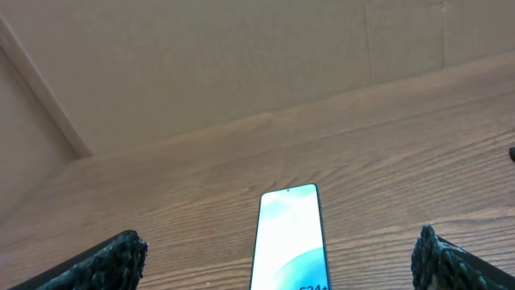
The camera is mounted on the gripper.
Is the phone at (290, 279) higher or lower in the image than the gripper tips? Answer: lower
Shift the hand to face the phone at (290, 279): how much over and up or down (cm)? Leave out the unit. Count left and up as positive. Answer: [-0.8, -15.1]
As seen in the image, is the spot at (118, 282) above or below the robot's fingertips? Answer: below
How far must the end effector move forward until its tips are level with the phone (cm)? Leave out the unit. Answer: 10.8
